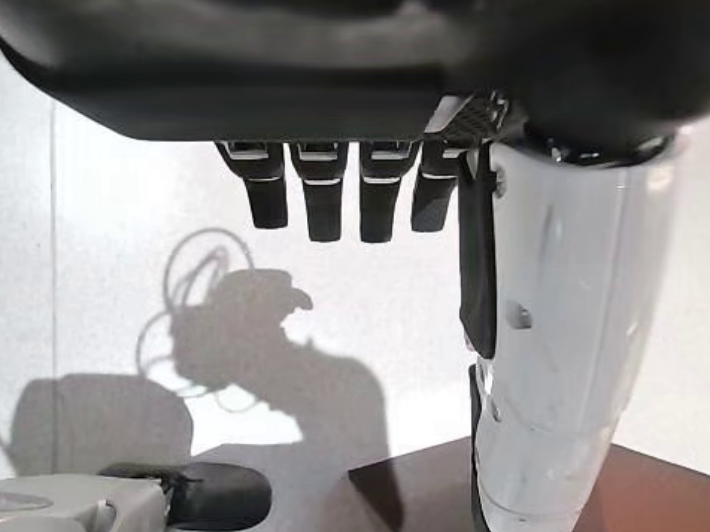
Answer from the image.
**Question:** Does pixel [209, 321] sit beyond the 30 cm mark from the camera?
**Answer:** yes

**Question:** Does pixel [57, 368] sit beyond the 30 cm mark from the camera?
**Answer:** yes

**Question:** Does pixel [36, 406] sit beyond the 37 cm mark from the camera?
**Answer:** yes

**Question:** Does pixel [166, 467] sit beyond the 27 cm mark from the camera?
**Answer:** yes

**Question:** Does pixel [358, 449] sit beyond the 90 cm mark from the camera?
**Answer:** no

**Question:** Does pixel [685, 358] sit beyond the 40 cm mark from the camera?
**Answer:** yes

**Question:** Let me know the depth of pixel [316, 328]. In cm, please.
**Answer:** approximately 58.2 cm

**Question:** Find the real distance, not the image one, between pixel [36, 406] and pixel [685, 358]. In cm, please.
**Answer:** approximately 83.6 cm

